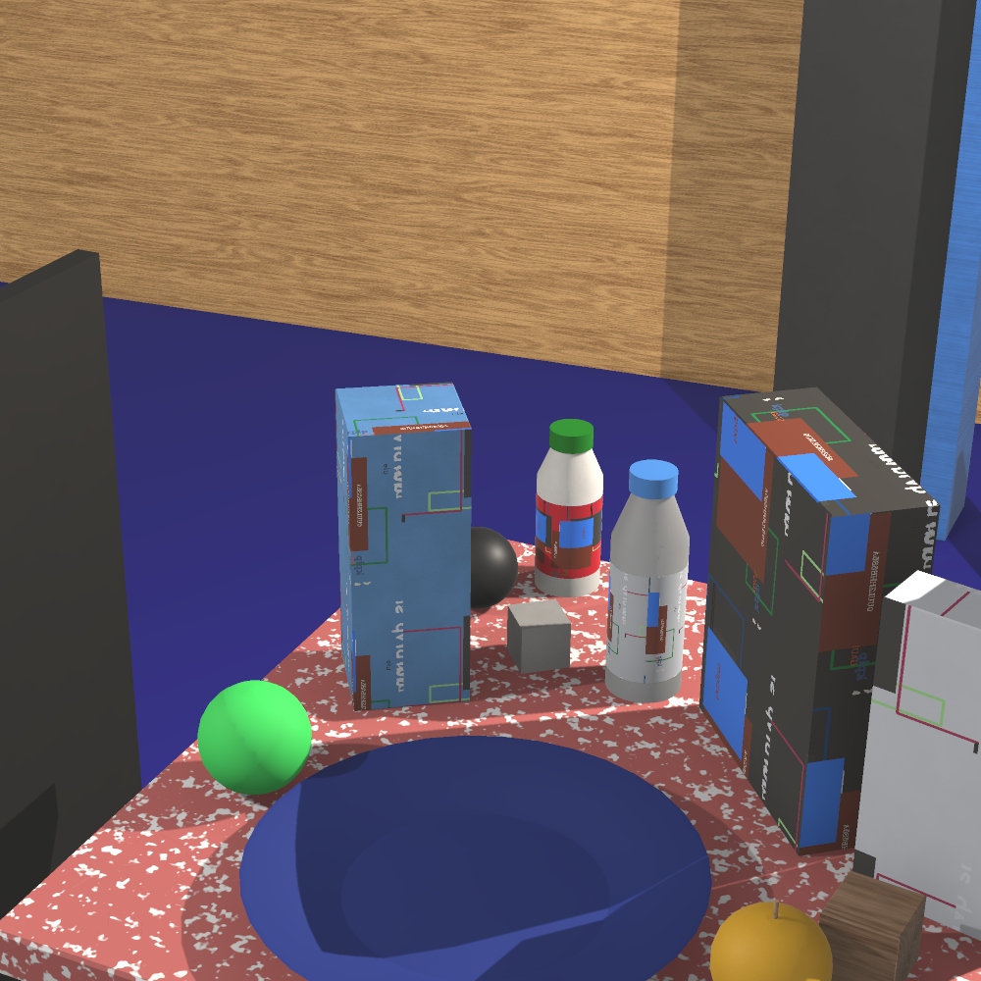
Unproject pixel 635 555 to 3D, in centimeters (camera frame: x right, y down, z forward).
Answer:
(8.9, 4.0, 121.9)

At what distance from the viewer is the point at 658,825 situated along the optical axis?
1114mm

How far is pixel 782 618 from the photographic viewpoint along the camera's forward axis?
3.623 feet

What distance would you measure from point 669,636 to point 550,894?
225 mm

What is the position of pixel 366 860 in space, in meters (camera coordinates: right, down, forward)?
(-0.069, 0.207, 1.104)

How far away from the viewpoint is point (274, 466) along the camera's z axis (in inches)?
132.24

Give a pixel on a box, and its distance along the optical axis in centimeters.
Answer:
[802, 600], 107.2 centimeters

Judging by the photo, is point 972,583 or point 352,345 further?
point 352,345

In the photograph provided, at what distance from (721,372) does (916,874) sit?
2661 mm

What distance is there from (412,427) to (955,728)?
365 mm

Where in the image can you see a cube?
(539, 636)

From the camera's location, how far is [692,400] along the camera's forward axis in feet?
11.915

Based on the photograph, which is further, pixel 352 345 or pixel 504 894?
pixel 352 345

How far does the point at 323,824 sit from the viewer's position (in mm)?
1119

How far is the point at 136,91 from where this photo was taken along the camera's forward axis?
12.669ft

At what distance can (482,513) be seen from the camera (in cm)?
320.7

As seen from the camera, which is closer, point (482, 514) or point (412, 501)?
point (412, 501)

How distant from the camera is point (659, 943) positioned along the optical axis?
1021 millimetres

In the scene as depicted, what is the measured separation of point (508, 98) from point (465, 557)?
250.5 cm
